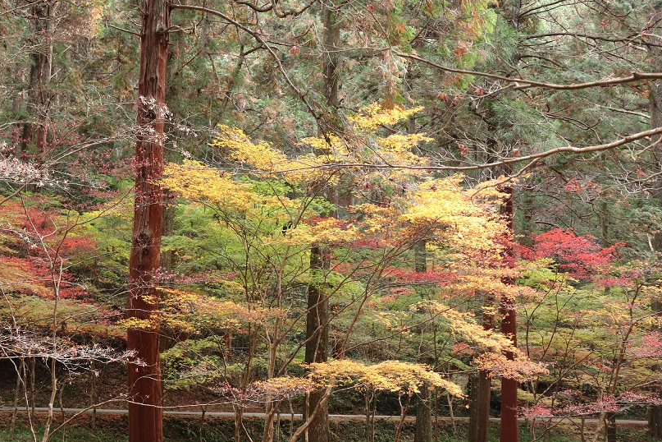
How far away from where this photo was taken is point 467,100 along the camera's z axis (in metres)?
13.0

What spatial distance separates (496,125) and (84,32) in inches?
344

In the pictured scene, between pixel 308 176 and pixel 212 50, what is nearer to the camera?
pixel 308 176

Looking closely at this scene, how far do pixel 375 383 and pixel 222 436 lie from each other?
8842 mm

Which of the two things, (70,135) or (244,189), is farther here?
(70,135)

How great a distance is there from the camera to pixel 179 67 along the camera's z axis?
11.8 m

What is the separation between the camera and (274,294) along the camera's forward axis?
10238 millimetres

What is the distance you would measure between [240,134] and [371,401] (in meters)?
13.6

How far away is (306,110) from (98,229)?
6.31 metres

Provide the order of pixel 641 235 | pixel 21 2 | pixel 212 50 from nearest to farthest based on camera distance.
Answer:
pixel 21 2, pixel 212 50, pixel 641 235

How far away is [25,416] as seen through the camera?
44.8 feet

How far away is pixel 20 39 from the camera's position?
35.4 feet

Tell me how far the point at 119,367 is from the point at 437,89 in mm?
12386

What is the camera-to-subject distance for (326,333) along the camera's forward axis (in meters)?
11.4

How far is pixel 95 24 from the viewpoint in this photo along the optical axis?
10729mm

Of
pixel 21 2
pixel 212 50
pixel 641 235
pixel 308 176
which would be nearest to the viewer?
pixel 308 176

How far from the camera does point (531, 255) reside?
511 inches

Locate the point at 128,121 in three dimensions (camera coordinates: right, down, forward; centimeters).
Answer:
(-431, -212, 1253)

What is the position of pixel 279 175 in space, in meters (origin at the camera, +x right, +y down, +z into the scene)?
(-0.79, -0.70, 9.09)

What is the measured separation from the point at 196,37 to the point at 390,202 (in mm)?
6012

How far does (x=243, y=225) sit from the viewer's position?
900cm

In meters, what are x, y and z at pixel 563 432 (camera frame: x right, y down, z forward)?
(8.94, 8.15, 23.02)

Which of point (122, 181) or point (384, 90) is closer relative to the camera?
point (384, 90)
